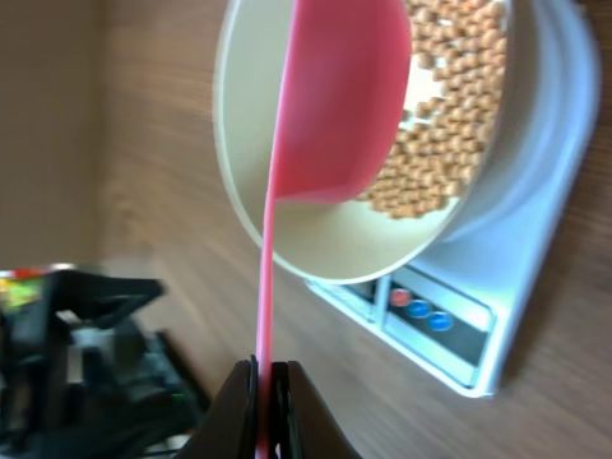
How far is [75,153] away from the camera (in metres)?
0.827

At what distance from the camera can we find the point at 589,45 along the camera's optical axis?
0.588 ft

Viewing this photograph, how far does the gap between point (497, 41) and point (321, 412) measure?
0.168 m

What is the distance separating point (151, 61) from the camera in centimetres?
57.5

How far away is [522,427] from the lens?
23.1 centimetres

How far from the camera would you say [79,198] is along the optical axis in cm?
86.8

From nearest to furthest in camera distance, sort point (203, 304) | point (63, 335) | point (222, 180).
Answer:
1. point (63, 335)
2. point (222, 180)
3. point (203, 304)

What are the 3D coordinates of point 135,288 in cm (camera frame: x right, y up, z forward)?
(-12.7, -4.4, 29.8)

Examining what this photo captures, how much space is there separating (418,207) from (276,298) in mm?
217

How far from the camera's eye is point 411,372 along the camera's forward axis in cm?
28.4

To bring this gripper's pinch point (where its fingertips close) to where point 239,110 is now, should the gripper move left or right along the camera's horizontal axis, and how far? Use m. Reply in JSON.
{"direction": "left", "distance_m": 0.032}

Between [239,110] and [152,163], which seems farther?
[152,163]

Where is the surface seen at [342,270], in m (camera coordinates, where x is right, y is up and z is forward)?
(0.016, -0.019, 0.189)

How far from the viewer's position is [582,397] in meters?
0.208

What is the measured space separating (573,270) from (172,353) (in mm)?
553

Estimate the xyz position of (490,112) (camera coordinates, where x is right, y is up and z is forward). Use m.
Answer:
(0.077, 0.049, 0.180)

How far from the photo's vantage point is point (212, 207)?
476 mm

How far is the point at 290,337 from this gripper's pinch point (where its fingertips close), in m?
0.300

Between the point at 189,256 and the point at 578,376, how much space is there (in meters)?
0.443

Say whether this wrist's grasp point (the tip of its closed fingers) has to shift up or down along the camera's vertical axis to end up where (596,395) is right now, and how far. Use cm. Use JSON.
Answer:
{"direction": "down", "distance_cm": 4.3}

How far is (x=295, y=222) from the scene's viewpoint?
23.7cm

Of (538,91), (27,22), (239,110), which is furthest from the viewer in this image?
(27,22)

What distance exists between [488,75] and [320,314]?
0.226 meters

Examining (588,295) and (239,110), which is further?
(239,110)

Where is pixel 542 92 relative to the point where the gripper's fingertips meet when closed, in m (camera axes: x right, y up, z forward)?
(0.102, 0.089, 0.077)

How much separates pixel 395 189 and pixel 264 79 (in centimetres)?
10.3

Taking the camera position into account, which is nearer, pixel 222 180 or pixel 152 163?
pixel 222 180
